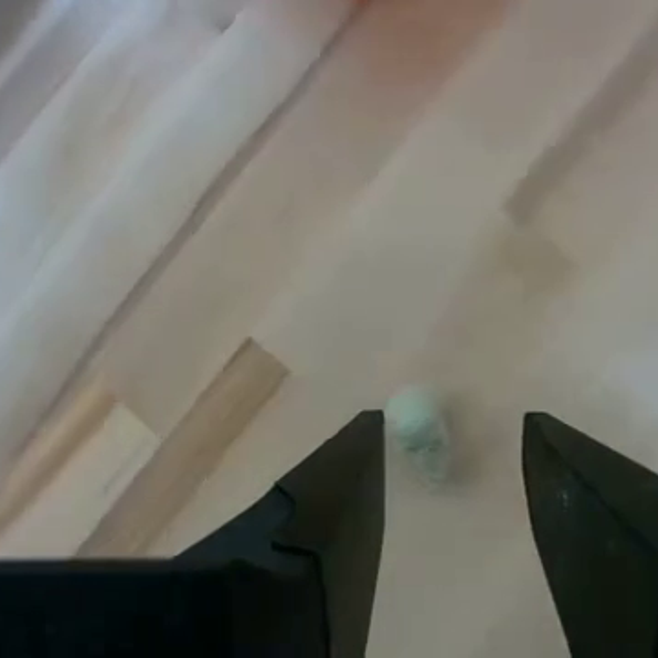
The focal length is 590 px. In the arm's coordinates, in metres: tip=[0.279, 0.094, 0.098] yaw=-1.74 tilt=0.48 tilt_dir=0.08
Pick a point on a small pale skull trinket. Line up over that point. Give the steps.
Small pale skull trinket: pixel (417, 435)
Where the gripper would land: (469, 422)
Gap right in the image ~ -0.017 m
Gap up in the image ~ -0.005 m
Image right, in the arm's axes = (cos(yaw), sin(yaw)) = (cos(-1.74), sin(-1.74)) = (-0.168, -0.986)
Image up, in the arm's axes = (-sin(yaw), cos(yaw)) = (0.986, -0.168)
Move = gap right * image right + gap up * image up = -0.017 * (-0.168, -0.986) + (-0.005) * (0.986, -0.168) = (-0.002, 0.018) m
New position = tip + move = (0.279, 0.094) + (-0.002, 0.018) = (0.277, 0.112) m
Distance to move = sqrt((-0.002)**2 + 0.018**2) = 0.018 m
Already lined up (within 0.02 m)? 0.018 < 0.02, so yes
